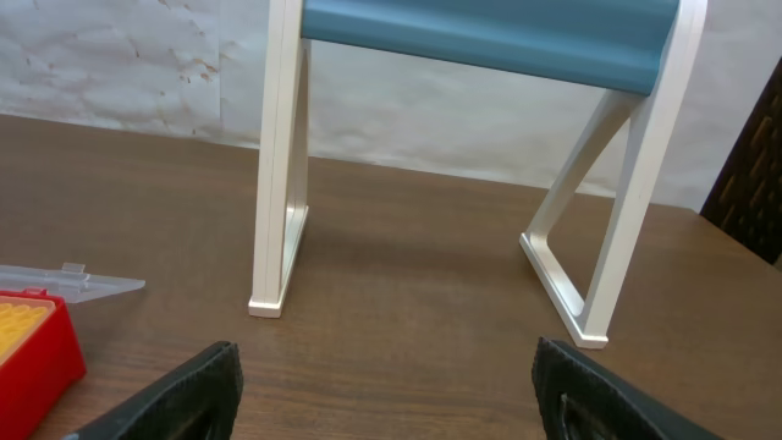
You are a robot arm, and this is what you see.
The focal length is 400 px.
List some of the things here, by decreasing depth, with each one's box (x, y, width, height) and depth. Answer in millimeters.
brown woven basket: [701, 60, 81, 204]; 702 mm
red plastic box: [0, 291, 86, 149]; 219 mm

